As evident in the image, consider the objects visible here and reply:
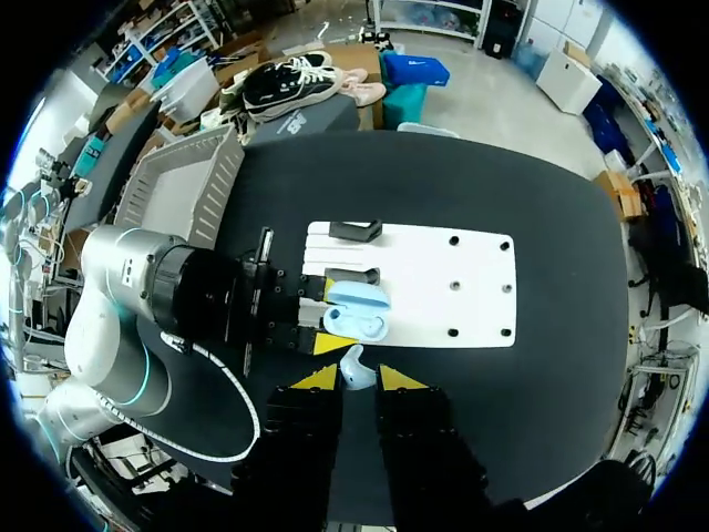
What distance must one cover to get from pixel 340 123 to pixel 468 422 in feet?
2.40

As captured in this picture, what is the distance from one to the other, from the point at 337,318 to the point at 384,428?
115mm

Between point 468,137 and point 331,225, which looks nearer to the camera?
point 331,225

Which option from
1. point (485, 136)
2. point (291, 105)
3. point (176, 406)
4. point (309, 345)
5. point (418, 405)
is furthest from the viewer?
point (485, 136)

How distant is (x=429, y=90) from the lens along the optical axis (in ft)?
4.15

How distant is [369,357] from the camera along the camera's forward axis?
0.953ft

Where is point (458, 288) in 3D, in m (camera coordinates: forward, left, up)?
(0.284, -0.128, -0.014)

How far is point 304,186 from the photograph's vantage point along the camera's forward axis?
0.34 meters

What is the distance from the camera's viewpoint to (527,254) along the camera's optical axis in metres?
0.29

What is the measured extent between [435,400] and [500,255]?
0.28m

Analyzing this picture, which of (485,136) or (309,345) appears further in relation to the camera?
(485,136)

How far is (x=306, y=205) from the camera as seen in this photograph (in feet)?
1.10

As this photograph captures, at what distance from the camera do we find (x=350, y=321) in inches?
6.95

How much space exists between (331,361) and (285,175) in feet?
0.99

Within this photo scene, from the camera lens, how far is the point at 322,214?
330mm

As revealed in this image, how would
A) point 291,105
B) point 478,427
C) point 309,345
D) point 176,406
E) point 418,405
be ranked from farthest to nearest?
1. point 291,105
2. point 176,406
3. point 478,427
4. point 309,345
5. point 418,405

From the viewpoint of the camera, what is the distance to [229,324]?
0.555 feet

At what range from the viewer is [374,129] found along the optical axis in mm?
1030

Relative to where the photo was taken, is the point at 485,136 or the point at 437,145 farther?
the point at 485,136

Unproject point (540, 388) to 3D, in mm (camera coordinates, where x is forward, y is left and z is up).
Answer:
(255, -284, -173)

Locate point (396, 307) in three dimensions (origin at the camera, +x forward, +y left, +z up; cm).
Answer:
(29.1, -4.6, -3.7)

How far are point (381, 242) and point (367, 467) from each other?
0.33 meters

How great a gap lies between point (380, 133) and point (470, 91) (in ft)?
5.72
